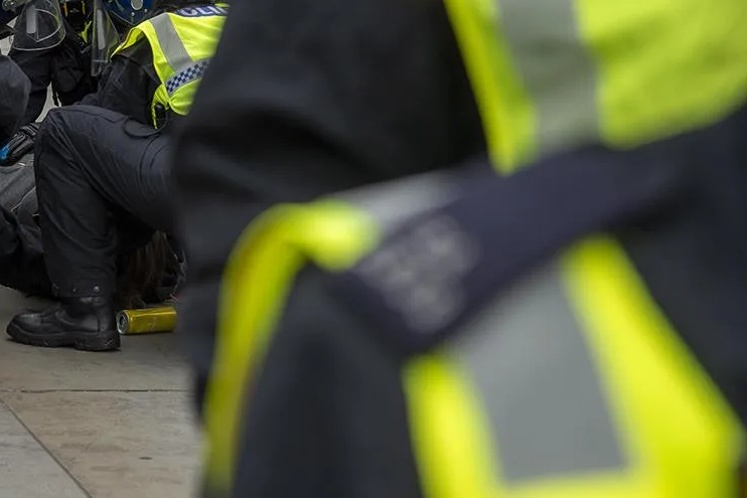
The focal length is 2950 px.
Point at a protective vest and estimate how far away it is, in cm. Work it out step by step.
Location: (459, 380)
Endpoints: (235, 257), (742, 438)
Size in the image = sqrt((742 - 235)^2 + (438 - 257)^2) = 538 px
Physical size ≈ 58.2 cm
Distance from the camera = focal length * physical size / size in the image = 2950 * 58.2 / 538 = 319.1 cm
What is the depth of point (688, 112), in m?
3.28
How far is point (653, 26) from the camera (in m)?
3.31
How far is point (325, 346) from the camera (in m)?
3.21
